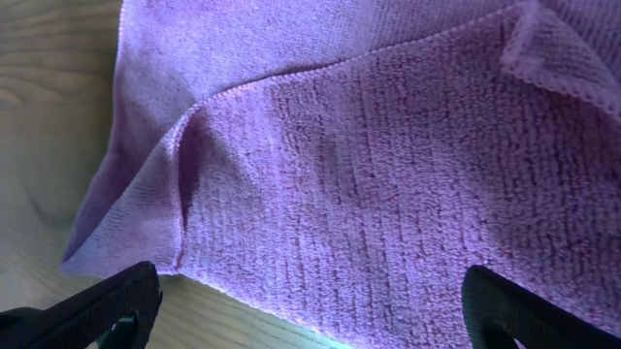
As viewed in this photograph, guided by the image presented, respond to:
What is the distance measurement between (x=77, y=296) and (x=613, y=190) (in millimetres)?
143

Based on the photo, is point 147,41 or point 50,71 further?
point 50,71

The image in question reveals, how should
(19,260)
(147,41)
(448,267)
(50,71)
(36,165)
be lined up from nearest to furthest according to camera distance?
(448,267), (147,41), (50,71), (36,165), (19,260)

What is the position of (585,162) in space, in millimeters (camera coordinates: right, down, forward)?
(83, -3, 94)

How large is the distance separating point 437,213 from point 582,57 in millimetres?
63

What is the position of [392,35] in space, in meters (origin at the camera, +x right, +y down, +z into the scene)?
(0.033, -0.054, 0.122)

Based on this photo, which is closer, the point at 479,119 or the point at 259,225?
the point at 479,119

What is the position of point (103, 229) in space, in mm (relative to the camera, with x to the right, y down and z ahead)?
(-124, 34, 190)

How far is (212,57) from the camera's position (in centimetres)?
16.6

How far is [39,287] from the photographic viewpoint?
312 millimetres

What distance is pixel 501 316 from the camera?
76 mm

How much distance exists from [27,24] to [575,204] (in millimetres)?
390

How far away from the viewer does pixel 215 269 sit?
6.51 inches

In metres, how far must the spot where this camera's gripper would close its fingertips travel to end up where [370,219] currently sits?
0.05

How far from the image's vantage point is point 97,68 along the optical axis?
0.23 meters

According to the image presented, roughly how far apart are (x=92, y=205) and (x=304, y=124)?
0.571 feet

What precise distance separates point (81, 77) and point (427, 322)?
0.914ft

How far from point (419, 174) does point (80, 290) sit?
30.4 cm

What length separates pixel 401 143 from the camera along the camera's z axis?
120 mm

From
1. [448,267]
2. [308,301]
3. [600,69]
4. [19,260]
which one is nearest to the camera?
[600,69]

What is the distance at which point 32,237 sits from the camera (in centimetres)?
30.7

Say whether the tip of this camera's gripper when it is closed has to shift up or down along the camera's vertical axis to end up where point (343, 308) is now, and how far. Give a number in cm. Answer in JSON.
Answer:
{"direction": "down", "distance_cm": 2.3}

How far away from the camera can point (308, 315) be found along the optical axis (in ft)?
0.47

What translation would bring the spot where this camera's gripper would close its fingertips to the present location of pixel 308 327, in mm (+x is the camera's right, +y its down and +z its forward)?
(0, 36, 50)

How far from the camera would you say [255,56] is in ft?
0.50

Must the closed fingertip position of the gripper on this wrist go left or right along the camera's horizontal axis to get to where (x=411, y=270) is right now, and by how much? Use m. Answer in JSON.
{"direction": "right", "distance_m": 0.041}

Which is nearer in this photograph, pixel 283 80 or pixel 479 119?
pixel 479 119
